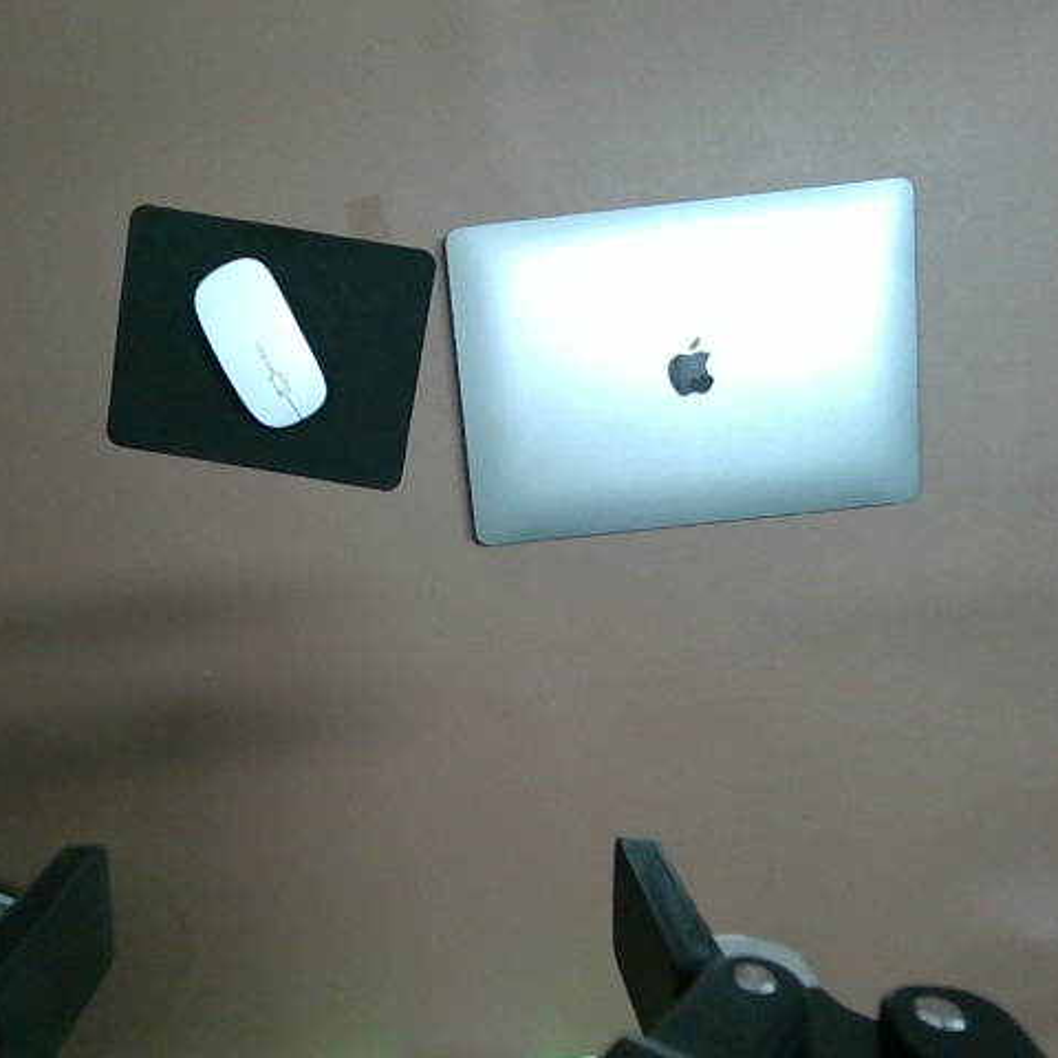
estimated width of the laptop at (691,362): 8in
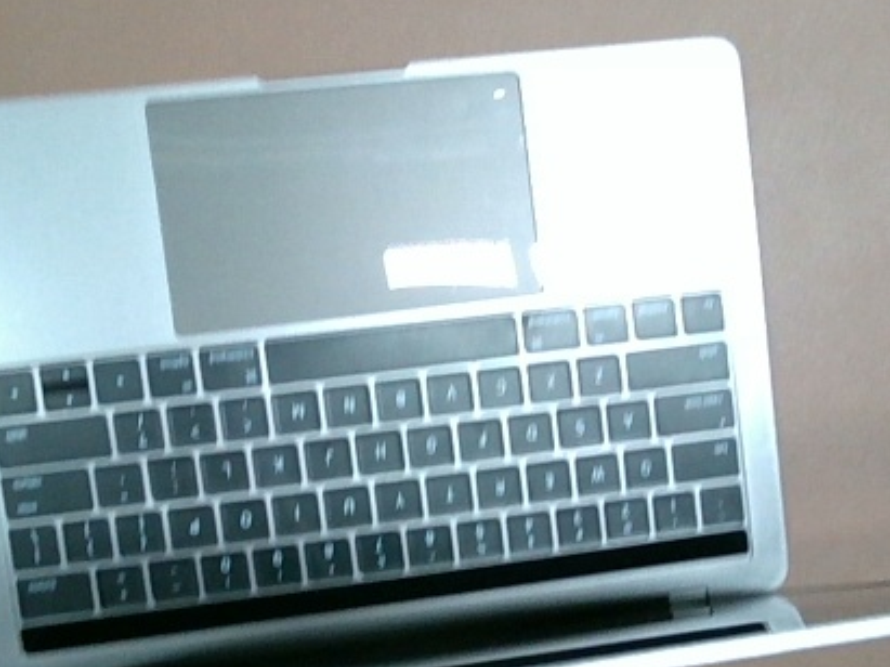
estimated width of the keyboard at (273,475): 4in
